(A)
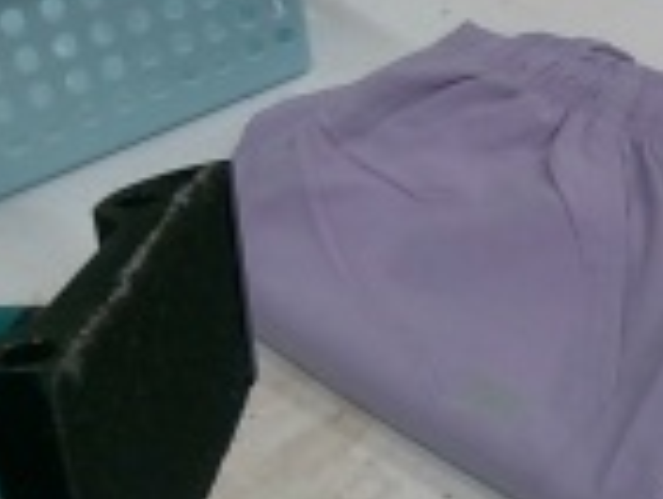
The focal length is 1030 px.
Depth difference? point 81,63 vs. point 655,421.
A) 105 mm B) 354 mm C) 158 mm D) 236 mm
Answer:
C
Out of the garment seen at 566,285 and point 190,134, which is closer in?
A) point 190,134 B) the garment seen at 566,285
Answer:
B
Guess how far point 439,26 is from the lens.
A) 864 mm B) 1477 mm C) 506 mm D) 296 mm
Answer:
C
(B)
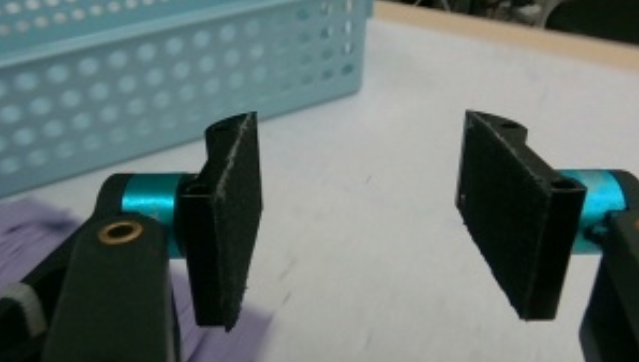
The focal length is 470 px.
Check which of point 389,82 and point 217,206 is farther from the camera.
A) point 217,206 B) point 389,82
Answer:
B
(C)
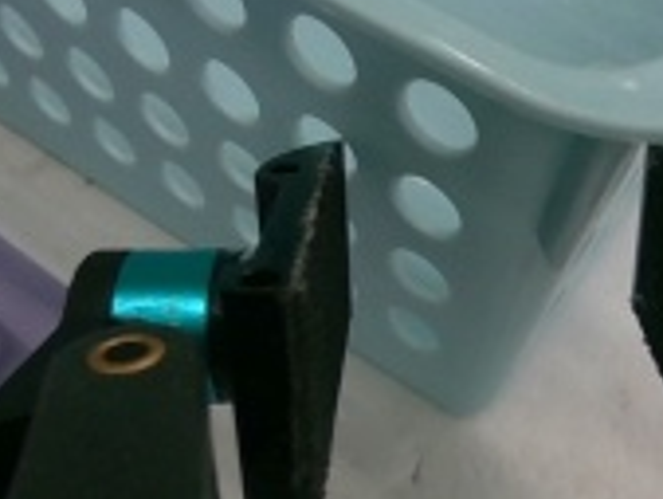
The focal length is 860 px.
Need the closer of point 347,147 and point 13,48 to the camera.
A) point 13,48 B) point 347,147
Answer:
B
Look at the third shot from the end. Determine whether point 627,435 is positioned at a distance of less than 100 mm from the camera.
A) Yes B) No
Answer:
B
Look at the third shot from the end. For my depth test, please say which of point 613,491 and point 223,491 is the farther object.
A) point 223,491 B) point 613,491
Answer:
A
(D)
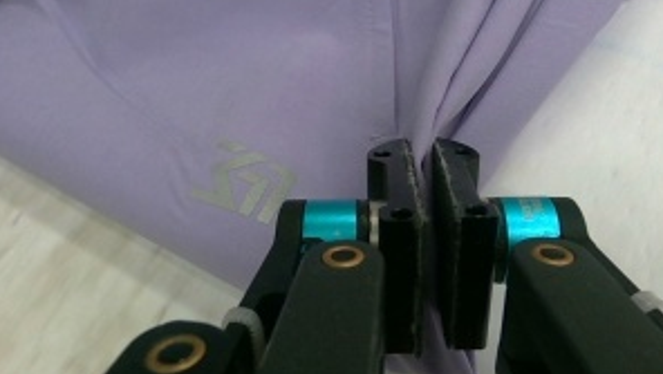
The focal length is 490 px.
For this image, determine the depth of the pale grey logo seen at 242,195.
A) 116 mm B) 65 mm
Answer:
A
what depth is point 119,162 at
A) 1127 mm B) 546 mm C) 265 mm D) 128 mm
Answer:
D
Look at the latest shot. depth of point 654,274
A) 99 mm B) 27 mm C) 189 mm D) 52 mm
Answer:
A
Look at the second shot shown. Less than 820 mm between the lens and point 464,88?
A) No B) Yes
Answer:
B
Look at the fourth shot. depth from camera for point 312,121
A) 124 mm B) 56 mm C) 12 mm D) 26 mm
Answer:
A
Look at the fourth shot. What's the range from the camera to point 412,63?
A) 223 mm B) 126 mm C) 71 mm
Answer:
B
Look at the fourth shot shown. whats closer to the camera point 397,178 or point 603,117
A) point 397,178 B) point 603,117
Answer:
A
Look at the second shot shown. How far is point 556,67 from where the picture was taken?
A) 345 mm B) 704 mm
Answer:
A
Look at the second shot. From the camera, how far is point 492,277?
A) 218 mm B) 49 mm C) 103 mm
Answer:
A
